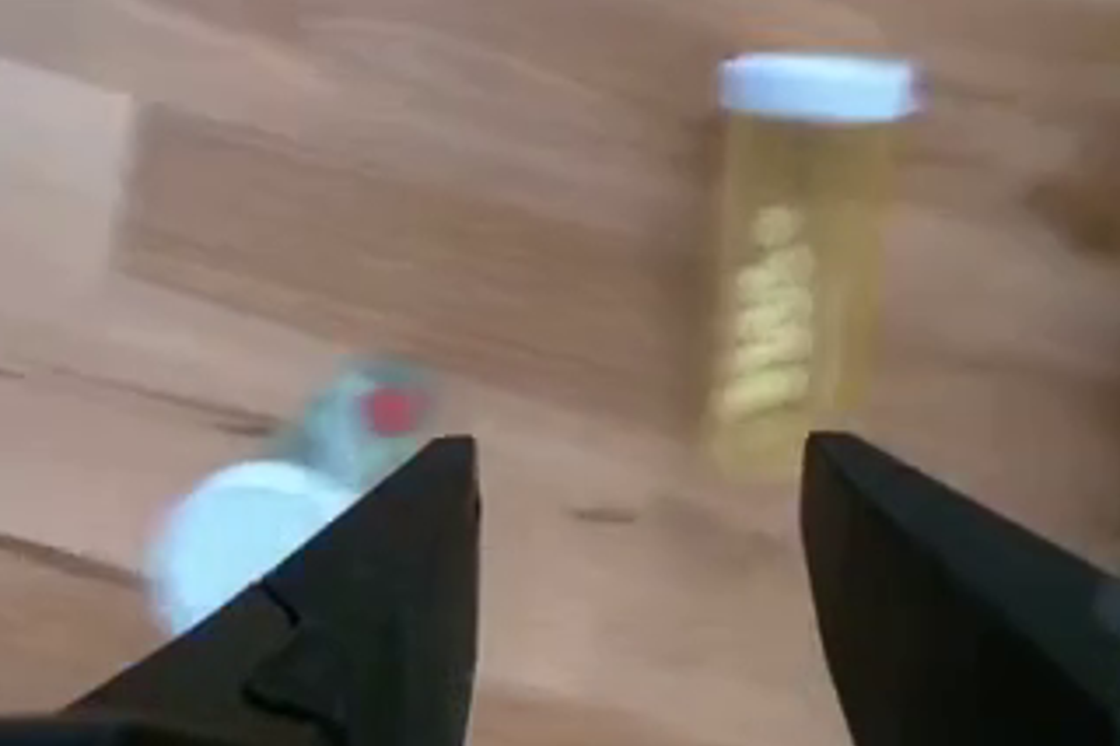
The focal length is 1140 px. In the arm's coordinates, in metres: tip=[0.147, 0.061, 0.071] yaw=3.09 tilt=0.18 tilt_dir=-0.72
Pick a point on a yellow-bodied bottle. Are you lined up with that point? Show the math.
Yellow-bodied bottle: pixel (796, 267)
Going straight down, the gripper lands at: (684, 264)
Gap right in the image ≈ 0.018 m
Gap up in the image ≈ 0.001 m
Image right, in the arm's axes = (cos(yaw), sin(yaw)) = (cos(3.09), sin(3.09)) = (-0.999, 0.052)
Image up, in the arm's axes = (-sin(yaw), cos(yaw)) = (-0.052, -0.999)
Move = gap right × image right + gap up × image up = 0.018 × (-0.999, 0.052) + 0.001 × (-0.052, -0.999) = (-0.018, 0.000) m
Target = tip + move = (0.147, 0.061) + (-0.018, 0.000) = (0.129, 0.061) m
Distance to move = √((-0.018)² + 0.000²) = 0.018 m
Lined up (within 0.02 m)? 0.018 < 0.02, so yes
